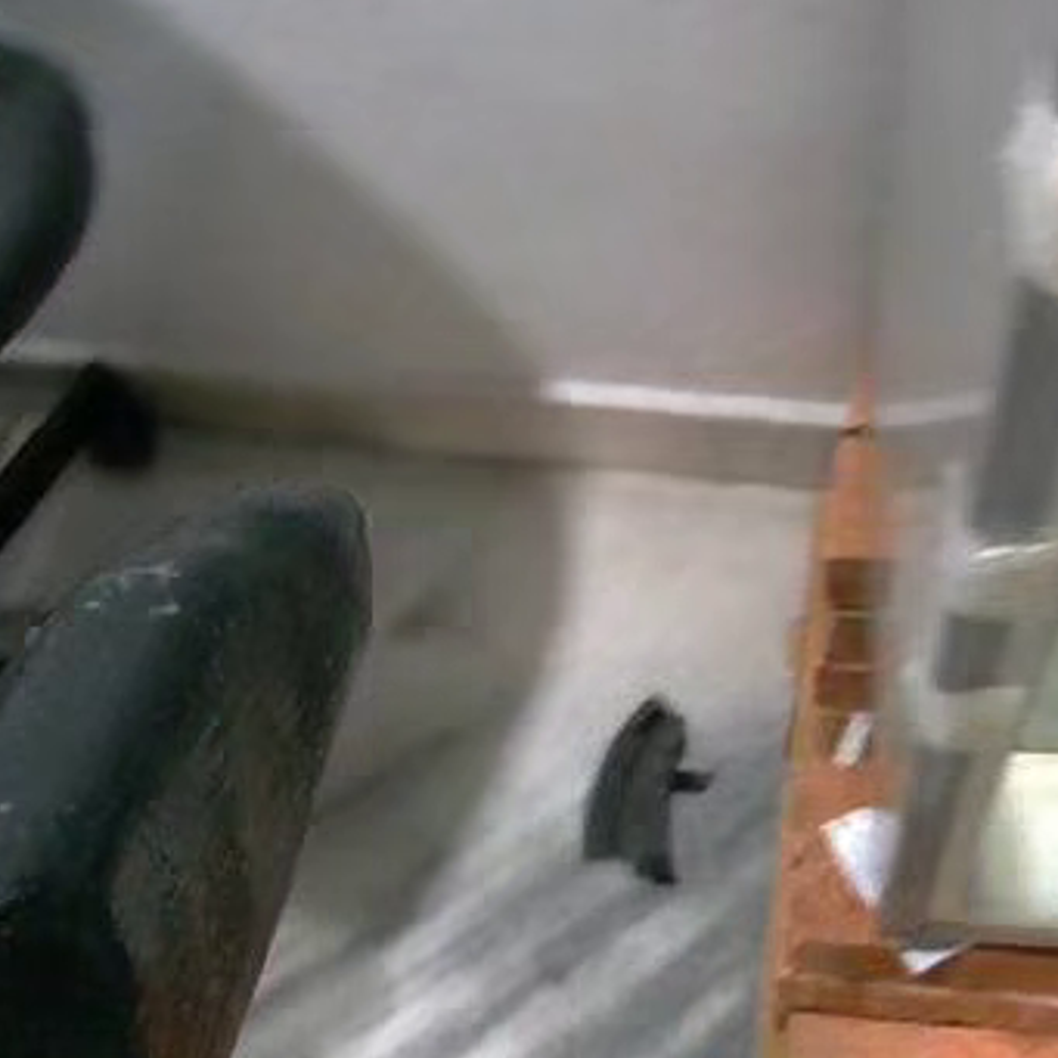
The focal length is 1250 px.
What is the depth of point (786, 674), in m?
0.915
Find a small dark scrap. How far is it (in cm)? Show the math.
Position in the image: (650, 786)
Opposite edges: (622, 863), (675, 707)
Size in the image = √((675 - 622)² + (863 - 707)²) = 165 px
Real size ≈ 11.4 cm
Depth = focal length × real size / size in the image = 1250 × 11.4 / 165 = 86.4 cm
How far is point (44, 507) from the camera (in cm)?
103.6
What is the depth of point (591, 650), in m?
0.935
